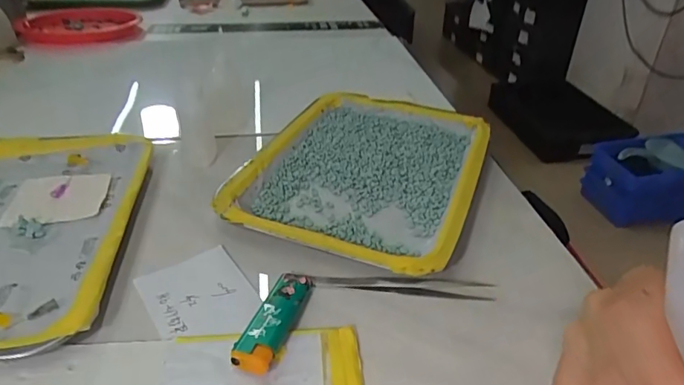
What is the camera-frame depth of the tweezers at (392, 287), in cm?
34.0
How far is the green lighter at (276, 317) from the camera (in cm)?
30.3
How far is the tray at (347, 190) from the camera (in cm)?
44.8
